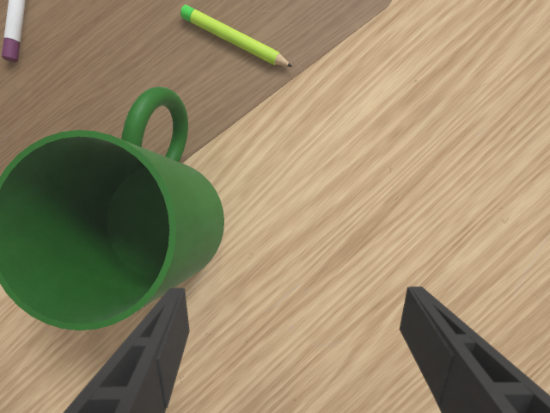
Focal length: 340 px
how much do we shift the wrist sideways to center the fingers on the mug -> 129 mm left
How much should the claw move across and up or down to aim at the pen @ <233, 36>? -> 32 mm left; 95 mm up
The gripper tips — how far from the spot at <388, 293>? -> Roughly 149 mm
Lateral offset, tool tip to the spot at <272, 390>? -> 6 mm left
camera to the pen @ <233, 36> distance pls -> Roughly 239 mm
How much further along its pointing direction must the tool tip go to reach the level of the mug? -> Roughly 132 mm
